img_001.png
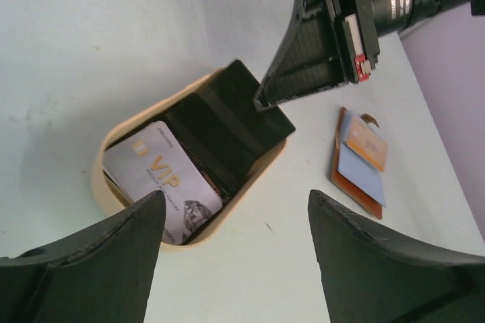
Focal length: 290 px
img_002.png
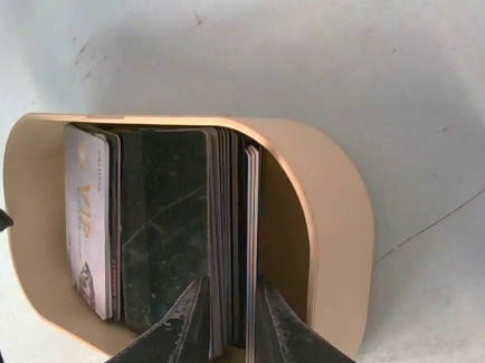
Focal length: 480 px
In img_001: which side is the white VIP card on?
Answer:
left
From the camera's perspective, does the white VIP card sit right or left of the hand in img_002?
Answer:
left
